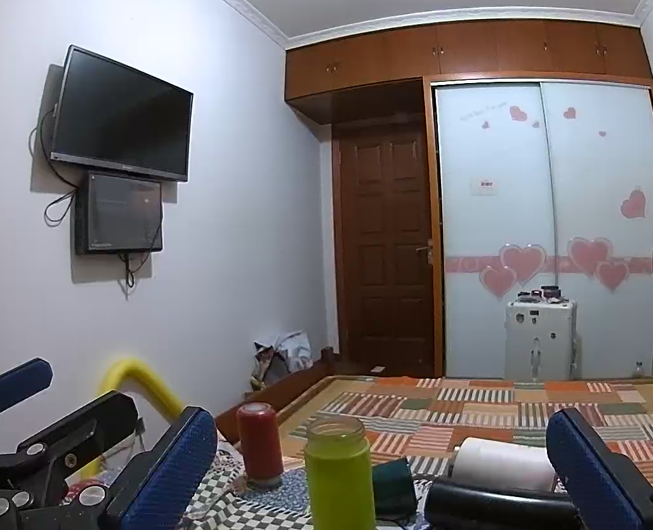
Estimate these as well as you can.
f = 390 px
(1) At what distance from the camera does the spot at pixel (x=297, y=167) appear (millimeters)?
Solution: ~2831 millimeters.
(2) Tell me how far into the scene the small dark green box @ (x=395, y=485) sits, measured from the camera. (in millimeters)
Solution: ~412 millimeters.
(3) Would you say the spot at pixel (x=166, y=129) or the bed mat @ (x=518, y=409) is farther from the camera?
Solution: The spot at pixel (x=166, y=129).
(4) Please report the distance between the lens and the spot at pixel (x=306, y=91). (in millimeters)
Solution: ~2575 millimeters.
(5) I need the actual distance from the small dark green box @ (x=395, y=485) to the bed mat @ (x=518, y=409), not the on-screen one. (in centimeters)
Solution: ~89.6 centimeters.
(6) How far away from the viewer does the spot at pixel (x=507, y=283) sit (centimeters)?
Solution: ~212.0 centimeters.
